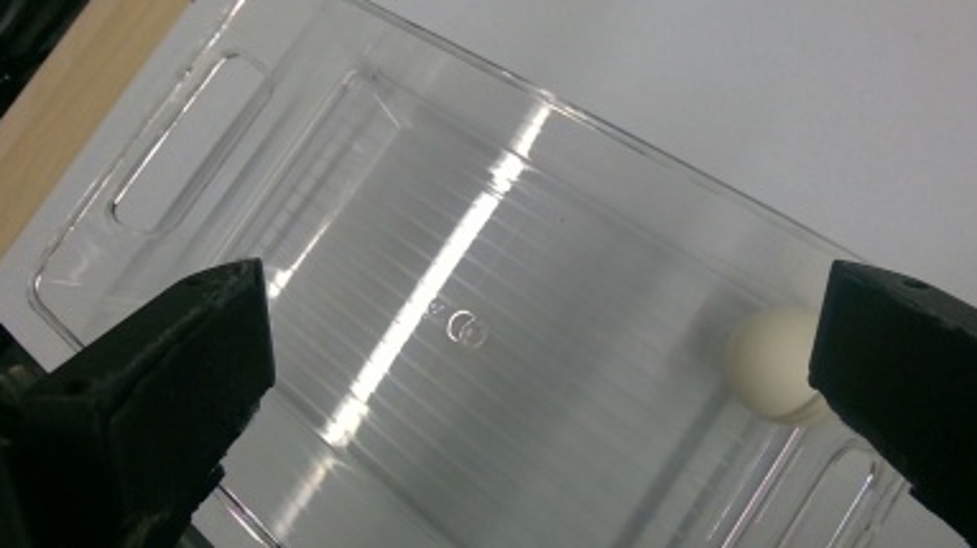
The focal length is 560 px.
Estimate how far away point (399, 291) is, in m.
0.257
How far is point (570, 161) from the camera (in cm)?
25.5
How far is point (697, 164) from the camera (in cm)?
24.3
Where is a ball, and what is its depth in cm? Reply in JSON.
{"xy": [769, 363], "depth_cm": 18.0}
